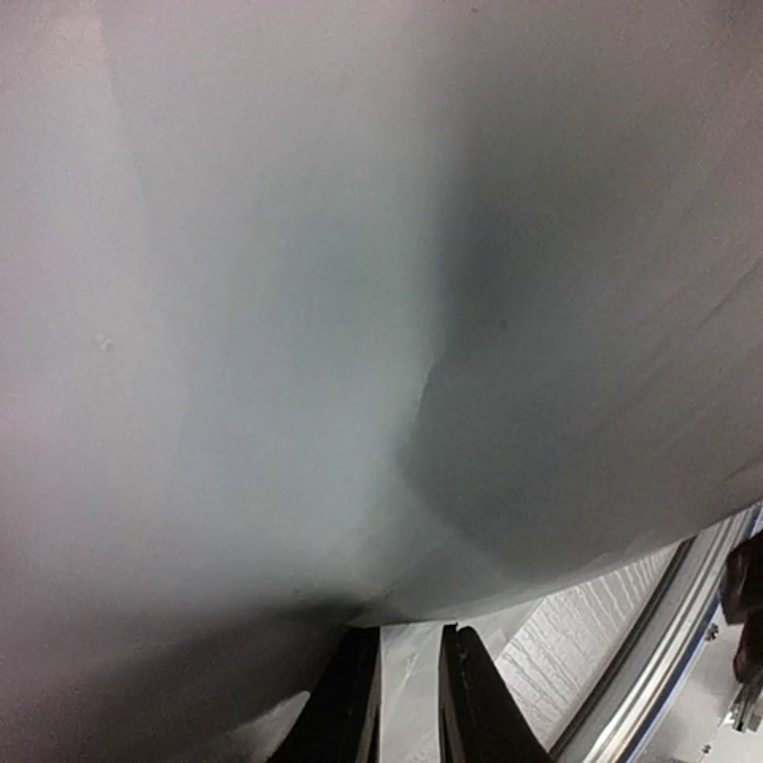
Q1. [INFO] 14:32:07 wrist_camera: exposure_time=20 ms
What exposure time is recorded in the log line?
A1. 20 ms

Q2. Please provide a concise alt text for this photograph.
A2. A large, smooth grey-white surface fills most of a close-up view above two dark gripper fingers.

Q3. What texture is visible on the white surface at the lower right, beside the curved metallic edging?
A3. It has a pattern of short, uneven raised streaks.

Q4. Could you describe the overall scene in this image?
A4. A pale, smooth and softly creased surface occupies most of the view, with broad shadows across it. Two dark gripper fingers extend upward from the bottom edge. At the lower right, a white textured surface lies beside curved metallic edging, with a dark object at the right edge.

Q5. Tell me the along-axis distance from the gripper's tips to the point located at (399, 318). I need it in cm.
A5. 2.6

